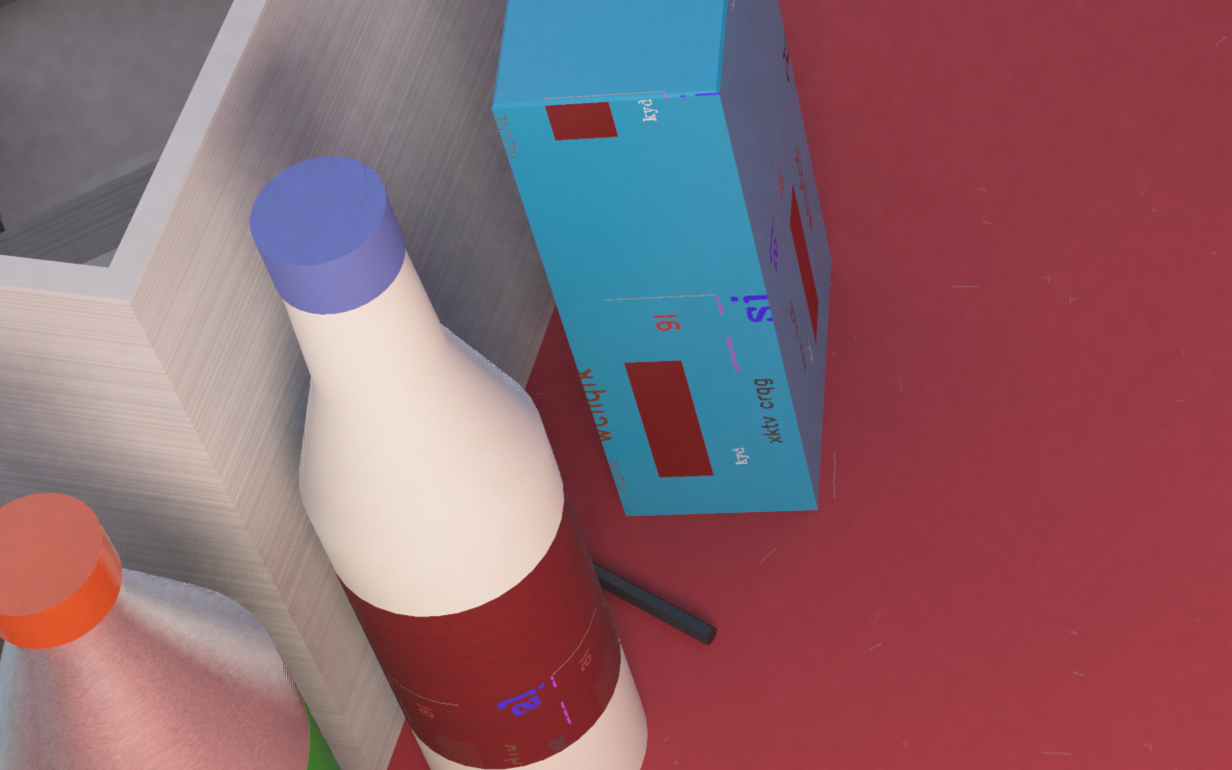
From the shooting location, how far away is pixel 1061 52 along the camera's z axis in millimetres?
927

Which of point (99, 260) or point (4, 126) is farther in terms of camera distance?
point (99, 260)

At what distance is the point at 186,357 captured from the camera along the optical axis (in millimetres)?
672

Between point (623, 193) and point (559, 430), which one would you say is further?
point (559, 430)

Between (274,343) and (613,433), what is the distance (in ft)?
0.440

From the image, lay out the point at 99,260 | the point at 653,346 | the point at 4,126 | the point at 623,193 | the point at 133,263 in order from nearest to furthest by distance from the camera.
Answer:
the point at 133,263 < the point at 623,193 < the point at 653,346 < the point at 4,126 < the point at 99,260

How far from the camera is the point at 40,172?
84.5 centimetres

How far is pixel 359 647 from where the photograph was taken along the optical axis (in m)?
0.789

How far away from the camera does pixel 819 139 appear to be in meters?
0.925

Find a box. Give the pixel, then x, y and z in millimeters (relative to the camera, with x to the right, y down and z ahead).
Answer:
(677, 240), at (15, -36, 748)

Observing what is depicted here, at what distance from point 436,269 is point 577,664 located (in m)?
0.126

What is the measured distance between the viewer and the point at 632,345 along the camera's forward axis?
78.6 centimetres

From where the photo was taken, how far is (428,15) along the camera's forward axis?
78.3cm

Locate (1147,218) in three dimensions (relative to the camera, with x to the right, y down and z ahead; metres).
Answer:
(0.158, -0.049, 0.882)

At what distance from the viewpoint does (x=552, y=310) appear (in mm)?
904

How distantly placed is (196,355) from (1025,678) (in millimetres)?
254

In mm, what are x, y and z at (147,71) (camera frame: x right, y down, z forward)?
(-138, -92, 876)

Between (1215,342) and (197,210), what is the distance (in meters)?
0.324
